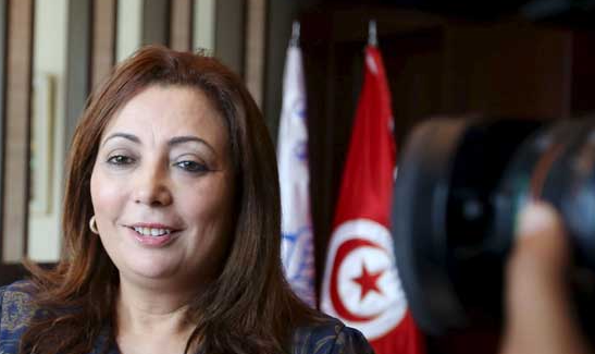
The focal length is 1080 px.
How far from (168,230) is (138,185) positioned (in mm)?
94

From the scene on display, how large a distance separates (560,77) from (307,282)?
109cm

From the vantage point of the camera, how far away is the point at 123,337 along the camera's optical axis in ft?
6.58

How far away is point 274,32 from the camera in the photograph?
3938mm

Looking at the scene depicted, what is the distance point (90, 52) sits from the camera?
375 cm

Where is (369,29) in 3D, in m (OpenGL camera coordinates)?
(0.25, 0.50, -3.71)

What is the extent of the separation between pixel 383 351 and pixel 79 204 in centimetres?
152

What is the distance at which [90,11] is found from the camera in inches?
147

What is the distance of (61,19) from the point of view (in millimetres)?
5056

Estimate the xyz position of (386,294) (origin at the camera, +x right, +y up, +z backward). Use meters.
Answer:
(0.28, -0.37, -3.35)

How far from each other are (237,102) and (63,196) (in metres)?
0.41

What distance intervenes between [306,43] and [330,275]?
0.91 metres

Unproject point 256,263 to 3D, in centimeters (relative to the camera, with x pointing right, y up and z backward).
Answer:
(-8, -16, -200)

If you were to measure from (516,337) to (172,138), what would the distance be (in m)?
1.40

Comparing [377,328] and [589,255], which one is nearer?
[589,255]

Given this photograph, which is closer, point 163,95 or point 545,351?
point 545,351

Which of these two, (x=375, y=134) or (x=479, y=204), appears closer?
(x=479, y=204)

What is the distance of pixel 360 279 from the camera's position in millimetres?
3385

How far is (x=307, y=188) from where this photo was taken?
3553mm

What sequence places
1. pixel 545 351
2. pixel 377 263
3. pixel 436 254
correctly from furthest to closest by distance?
pixel 377 263 > pixel 436 254 > pixel 545 351

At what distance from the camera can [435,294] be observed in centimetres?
68

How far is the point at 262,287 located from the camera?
1998mm

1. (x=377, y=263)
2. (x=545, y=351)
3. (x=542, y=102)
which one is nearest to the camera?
(x=545, y=351)
